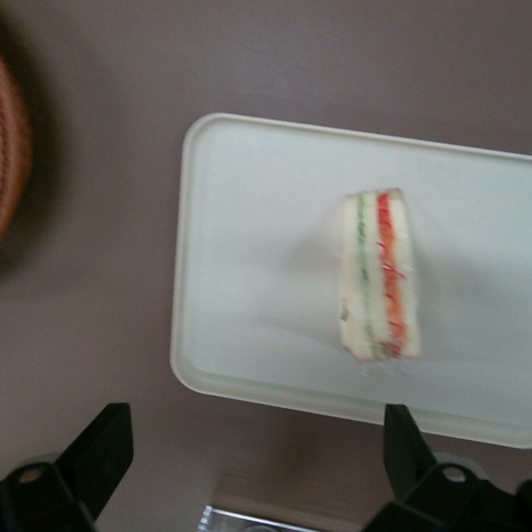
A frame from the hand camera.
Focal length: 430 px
How should I move — left/right, up/down — so the gripper aims at the tray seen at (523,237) (centimetres)? Positive means right and down.
(21.0, -4.7)
How much reach is still needed along the approach axis to get level with the tray (centimetres)?
21.2
